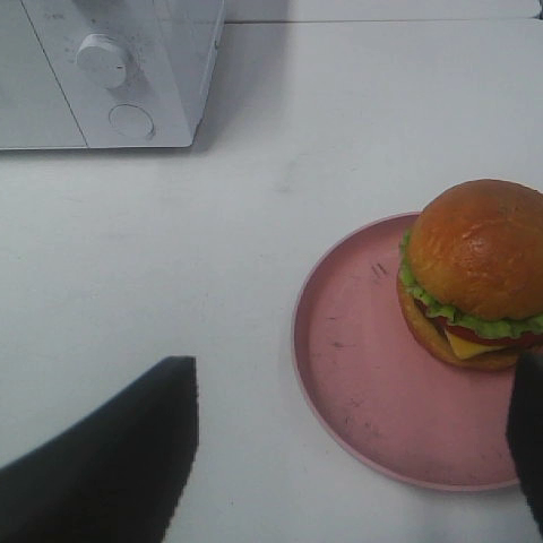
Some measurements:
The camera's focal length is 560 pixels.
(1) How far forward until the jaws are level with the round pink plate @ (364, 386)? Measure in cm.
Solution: 21.7
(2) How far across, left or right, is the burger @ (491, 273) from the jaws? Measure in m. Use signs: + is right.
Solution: +0.084
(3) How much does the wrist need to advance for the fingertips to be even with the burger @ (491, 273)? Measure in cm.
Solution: 19.7
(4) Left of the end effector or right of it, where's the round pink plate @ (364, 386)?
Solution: right
